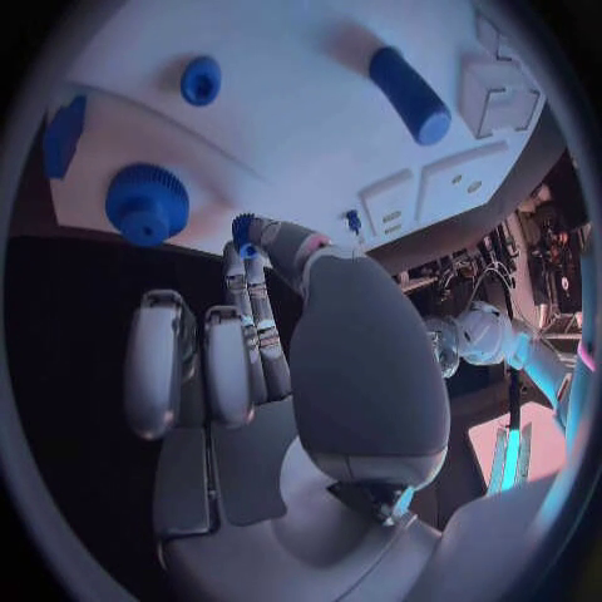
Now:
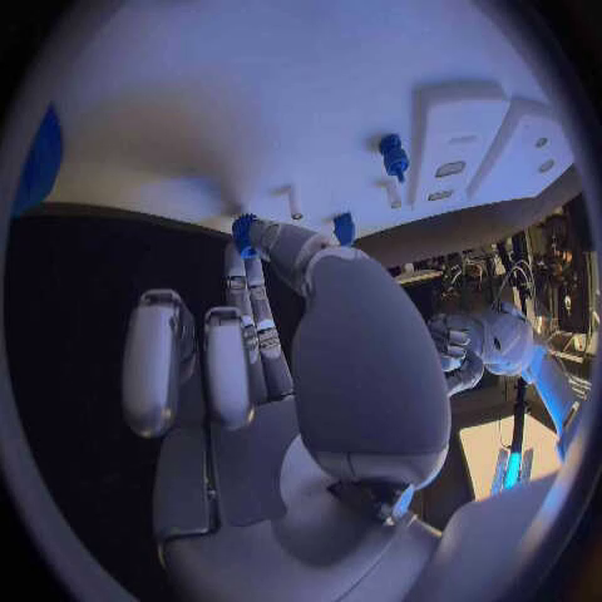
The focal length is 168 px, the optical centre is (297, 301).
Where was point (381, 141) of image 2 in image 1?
[346, 213]
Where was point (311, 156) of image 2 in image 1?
[310, 225]
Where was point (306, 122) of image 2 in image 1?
[308, 214]
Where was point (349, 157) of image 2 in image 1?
[330, 222]
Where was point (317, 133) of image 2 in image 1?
[313, 217]
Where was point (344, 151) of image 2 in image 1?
[327, 220]
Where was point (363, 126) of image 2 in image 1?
[335, 210]
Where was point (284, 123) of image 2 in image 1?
[298, 216]
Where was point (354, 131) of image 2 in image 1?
[331, 212]
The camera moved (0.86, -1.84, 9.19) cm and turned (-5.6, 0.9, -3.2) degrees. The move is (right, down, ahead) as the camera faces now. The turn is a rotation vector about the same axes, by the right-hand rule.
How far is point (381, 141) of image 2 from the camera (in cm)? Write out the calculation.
In image 1: (346, 213)
Lens distortion: too large to triangulate
Estimated depth ≈ 7.2 cm
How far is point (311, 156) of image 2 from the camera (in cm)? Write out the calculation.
In image 1: (310, 225)
Lens distortion: too large to triangulate
Estimated depth ≈ 8.2 cm
